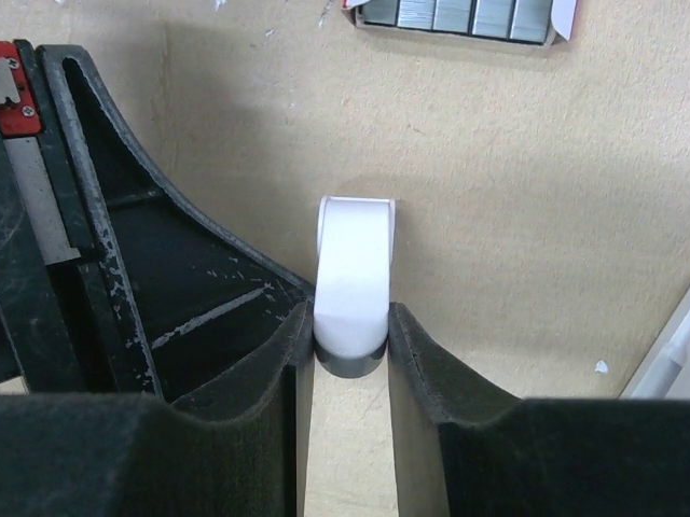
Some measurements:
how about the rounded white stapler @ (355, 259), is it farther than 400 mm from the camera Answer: No
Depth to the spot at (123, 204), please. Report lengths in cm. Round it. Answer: 13 cm
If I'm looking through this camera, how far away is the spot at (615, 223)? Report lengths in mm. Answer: 178 mm
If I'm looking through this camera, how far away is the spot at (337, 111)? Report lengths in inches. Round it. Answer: 7 in
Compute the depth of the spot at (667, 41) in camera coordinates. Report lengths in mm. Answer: 165 mm
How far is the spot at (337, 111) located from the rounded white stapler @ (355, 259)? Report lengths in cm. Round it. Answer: 7 cm
